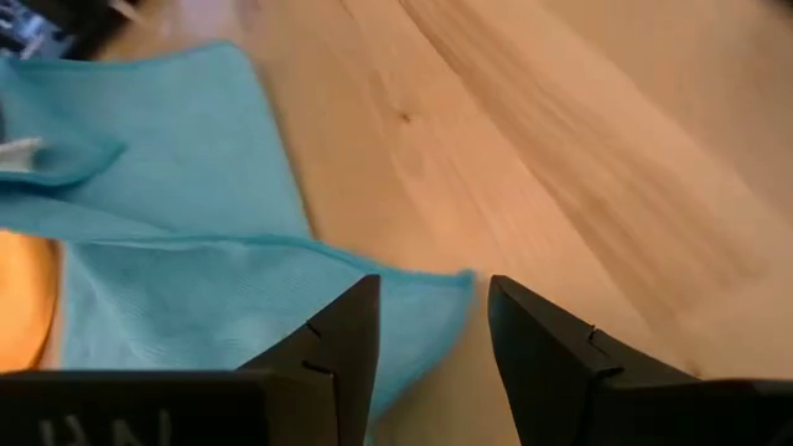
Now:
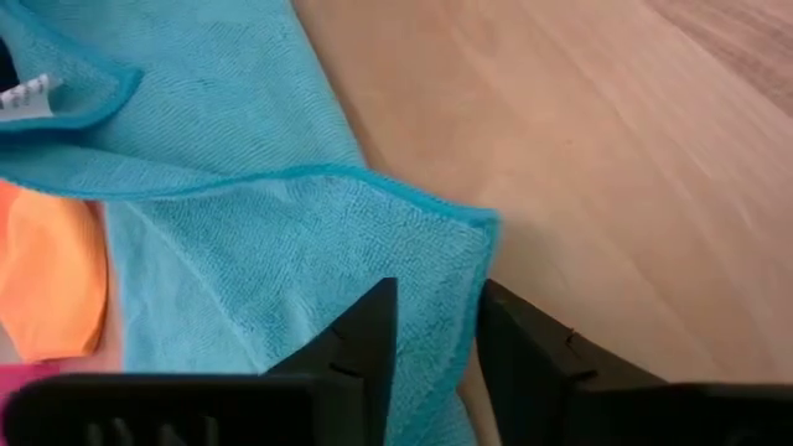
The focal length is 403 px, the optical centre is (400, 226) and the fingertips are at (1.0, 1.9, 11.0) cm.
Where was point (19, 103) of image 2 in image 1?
[2, 158]
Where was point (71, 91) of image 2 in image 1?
[52, 154]
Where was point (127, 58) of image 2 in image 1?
[114, 134]
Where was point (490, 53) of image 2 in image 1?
[416, 178]
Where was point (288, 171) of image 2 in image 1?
[249, 238]
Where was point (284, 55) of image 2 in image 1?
[258, 149]
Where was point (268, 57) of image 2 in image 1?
[244, 149]
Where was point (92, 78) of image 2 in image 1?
[76, 146]
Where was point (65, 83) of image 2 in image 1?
[49, 147]
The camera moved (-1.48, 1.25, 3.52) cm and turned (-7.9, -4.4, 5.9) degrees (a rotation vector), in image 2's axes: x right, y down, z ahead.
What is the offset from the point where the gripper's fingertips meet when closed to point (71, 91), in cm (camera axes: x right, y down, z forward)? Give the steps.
Same point in image 1: (52, 154)
Lens distortion: small
Without the rotation = (52, 154) rotated by (7.9, 4.4, -5.9) degrees = (86, 135)
Shift in y = 135 - 91 = 44 px
Pixels from centre = 135 - 226 = -91 px
Depth = (focal length × move down - pixels from centre × move ahead) / shift = (403 × 1.25 - (-91) × 3.52) / 44 = (503.75 - (-320.32)) / 44 = 824.07 / 44 = 18.7 cm
Right of the camera ≈ -15.5 cm
Down from the camera ≈ -6.4 cm
From the fingertips = (right, down, depth) - fingertips = (-15.5, -6.4, 18.7) - (1.0, 1.9, 11.0) = (-16.5, -8.3, 7.7) cm
Would closing now pinch that exact spot? no
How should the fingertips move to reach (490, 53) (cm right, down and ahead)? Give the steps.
Same point in image 1: (416, 178)
Lens distortion: small
Without the rotation = (416, 178) rotated by (7.9, 4.4, -5.9) degrees = (440, 117)
Shift in y = 117 - 53 = 64 px
Pixels from centre = 117 - 226 = -109 px
Depth = (focal length × move down - pixels from centre × move ahead) / shift = (403 × 1.25 - (-109) × 3.52) / 64 = (503.75 - (-383.68)) / 64 = 887.43 / 64 = 13.9 cm
Right of the camera = (x - centre x) × depth / focal length = (490 - 400) × 13.9 / 403 = 3.1 cm
Down from the camera = (y - centre y) × depth / focal length = (53 - 226) × 13.9 / 403 = -6.0 cm
From the fingertips = (right, down, depth) - fingertips = (3.1, -6.0, 13.9) - (1.0, 1.9, 11.0) = (2.1, -7.9, 2.9) cm
Would closing now pinch that exact spot? no
